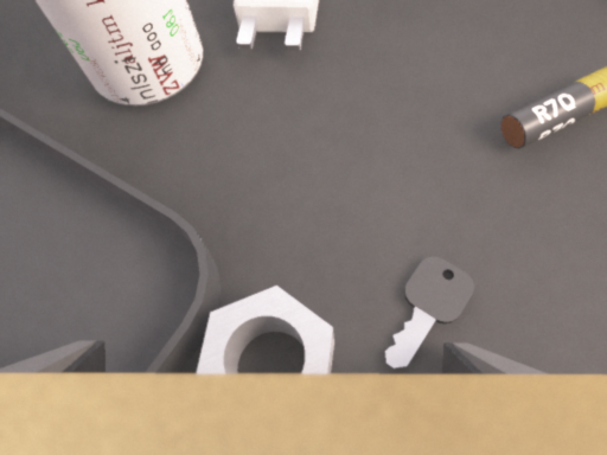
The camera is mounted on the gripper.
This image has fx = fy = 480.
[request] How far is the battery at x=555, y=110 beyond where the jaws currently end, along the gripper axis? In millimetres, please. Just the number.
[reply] 33
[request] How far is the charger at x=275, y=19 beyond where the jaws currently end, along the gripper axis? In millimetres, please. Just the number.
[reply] 84
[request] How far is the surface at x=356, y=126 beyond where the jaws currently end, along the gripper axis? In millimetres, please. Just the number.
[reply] 58
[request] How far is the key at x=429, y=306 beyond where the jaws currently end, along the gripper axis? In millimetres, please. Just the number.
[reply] 11
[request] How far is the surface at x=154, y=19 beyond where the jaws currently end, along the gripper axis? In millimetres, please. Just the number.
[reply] 44
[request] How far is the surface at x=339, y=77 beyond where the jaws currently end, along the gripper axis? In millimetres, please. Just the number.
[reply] 73
